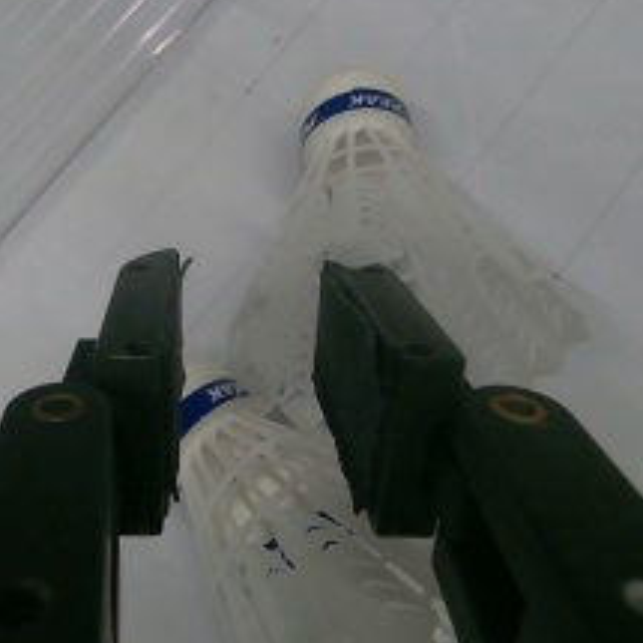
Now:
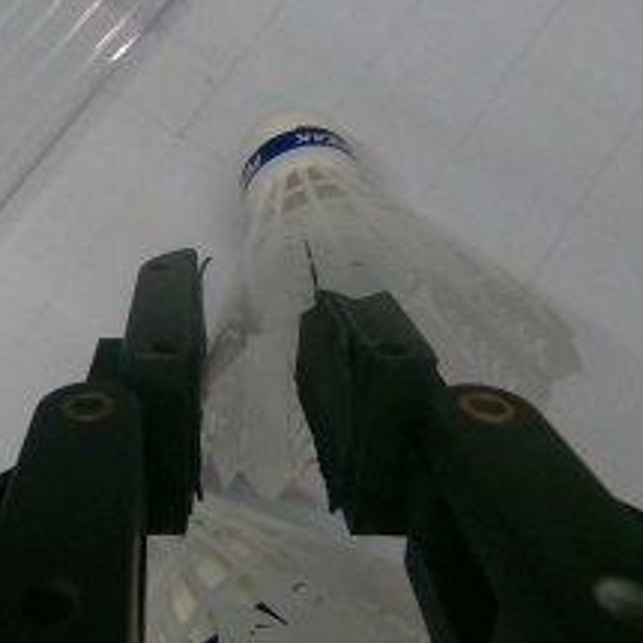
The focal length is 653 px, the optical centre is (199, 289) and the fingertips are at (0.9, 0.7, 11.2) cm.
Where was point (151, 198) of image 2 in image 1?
[215, 150]
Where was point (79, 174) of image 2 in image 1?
[148, 127]
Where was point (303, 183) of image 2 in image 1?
[348, 148]
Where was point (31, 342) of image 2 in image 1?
[98, 281]
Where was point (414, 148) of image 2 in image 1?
[472, 109]
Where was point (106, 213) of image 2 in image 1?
[172, 164]
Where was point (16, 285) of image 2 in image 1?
[86, 228]
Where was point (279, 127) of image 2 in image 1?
[338, 87]
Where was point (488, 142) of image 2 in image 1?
[546, 106]
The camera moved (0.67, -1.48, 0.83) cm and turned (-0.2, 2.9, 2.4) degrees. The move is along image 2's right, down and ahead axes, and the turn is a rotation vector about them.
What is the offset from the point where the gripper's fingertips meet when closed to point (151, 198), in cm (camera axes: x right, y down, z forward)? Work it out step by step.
In image 1: (215, 150)
Lens distortion: small
With the camera's turn undone = (215, 150) rotated by (0.2, -2.9, -2.4) degrees = (176, 148)
Shift in y = 148 - 198 = -50 px
Pixels from centre = 148 - 289 = -141 px
Depth = (focal length * move down - pixels from centre * move ahead) / shift = (653 * (-1.48) - (-141) * 0.83) / (-50) = (-966.44 - (-117.03)) / (-50) = -849.41 / (-50) = 17.0 cm
Right of the camera = (x - centre x) * depth / focal length = (151 - 199) * 17.0 / 653 = -1.2 cm
Down from the camera = (y - centre y) * depth / focal length = (198 - 289) * 17.0 / 653 = -2.4 cm
From the fingertips = (right, down, depth) - fingertips = (-1.2, -2.4, 17.0) - (0.9, 0.7, 11.2) = (-2.1, -3.1, 5.8) cm
Between the fingers? no
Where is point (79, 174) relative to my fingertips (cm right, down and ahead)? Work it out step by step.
In image 1: (148, 127)
Lens distortion: small
With the camera's turn undone = (148, 127) rotated by (0.2, -2.9, -2.4) degrees = (108, 127)
Shift in y = 127 - 174 = -47 px
Pixels from centre = 127 - 289 = -162 px
Depth = (focal length * move down - pixels from centre * move ahead) / shift = (653 * (-1.48) - (-162) * 0.83) / (-47) = (-966.44 - (-134.46)) / (-47) = -831.98 / (-47) = 17.7 cm
Right of the camera = (x - centre x) * depth / focal length = (79 - 199) * 17.7 / 653 = -3.3 cm
Down from the camera = (y - centre y) * depth / focal length = (174 - 289) * 17.7 / 653 = -3.1 cm
From the fingertips = (right, down, depth) - fingertips = (-3.3, -3.1, 17.7) - (0.9, 0.7, 11.2) = (-4.2, -3.8, 6.5) cm
Between the fingers? no
